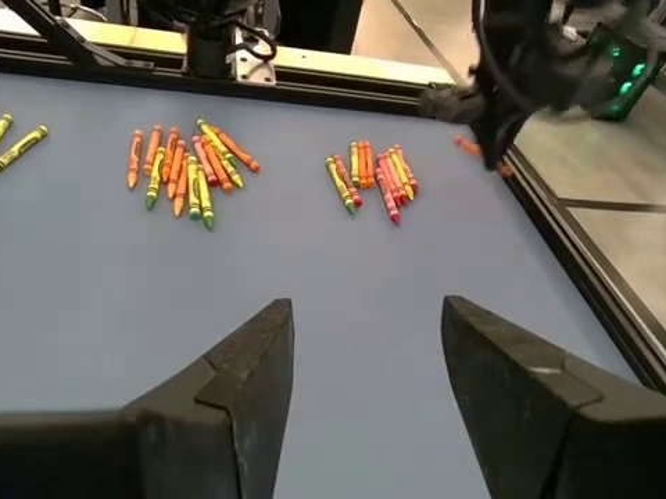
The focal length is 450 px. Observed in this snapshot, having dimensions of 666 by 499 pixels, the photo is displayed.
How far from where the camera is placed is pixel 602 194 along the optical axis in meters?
2.38

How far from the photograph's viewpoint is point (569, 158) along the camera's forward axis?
2.60 meters

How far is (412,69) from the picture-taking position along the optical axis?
0.73m

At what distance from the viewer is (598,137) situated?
2889 mm

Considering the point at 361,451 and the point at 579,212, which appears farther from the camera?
the point at 579,212

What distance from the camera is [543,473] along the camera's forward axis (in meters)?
0.07

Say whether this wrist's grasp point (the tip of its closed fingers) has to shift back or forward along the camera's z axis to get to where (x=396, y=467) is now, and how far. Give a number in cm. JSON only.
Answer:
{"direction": "forward", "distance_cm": 17.6}

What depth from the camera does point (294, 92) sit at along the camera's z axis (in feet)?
1.94

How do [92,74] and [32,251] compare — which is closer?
[32,251]

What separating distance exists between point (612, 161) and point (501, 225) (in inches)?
105.37

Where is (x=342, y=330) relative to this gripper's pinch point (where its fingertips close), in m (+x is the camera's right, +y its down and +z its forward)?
(-0.001, 0.045, 0.242)

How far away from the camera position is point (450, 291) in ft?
1.33

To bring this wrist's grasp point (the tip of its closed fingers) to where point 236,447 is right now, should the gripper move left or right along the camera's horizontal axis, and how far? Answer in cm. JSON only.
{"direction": "left", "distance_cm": 2.1}

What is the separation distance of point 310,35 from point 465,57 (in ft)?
4.48

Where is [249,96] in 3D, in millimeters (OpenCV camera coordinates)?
(-109, -199, 582)

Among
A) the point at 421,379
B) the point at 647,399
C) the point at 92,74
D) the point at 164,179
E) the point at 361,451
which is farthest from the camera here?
the point at 92,74

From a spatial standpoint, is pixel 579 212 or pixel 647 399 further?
pixel 579 212

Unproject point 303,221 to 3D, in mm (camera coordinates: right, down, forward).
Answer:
(-29, -27, 433)

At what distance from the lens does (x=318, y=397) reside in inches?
12.13

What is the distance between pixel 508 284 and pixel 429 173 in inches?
6.85

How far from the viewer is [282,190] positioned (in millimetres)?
459

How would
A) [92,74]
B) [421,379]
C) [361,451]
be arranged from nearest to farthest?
1. [361,451]
2. [421,379]
3. [92,74]

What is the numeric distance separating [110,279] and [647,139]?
359.0cm

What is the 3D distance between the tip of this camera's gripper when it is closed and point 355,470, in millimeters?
207

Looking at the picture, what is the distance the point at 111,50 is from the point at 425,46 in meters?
3.18

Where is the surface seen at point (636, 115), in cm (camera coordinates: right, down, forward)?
(213.0, -94.2, 319.4)

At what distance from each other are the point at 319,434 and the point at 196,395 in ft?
0.81
